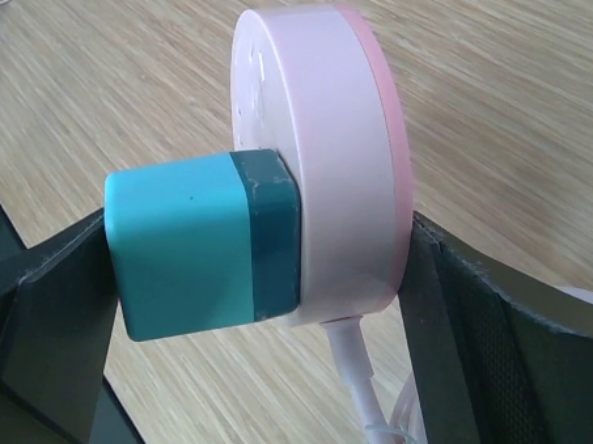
### After a vertical flip of this frame, where would the teal-green plug at 203,232 appear: left or right?
Left.

### Which way, right or left, is the wrong direction to pan the camera to centre the teal-green plug at 203,232?
Right.

### Scanning upward from the bottom edge of the image, which of the teal-green plug at 203,232 or the round pink socket at 313,89 do you hit first?
The teal-green plug.

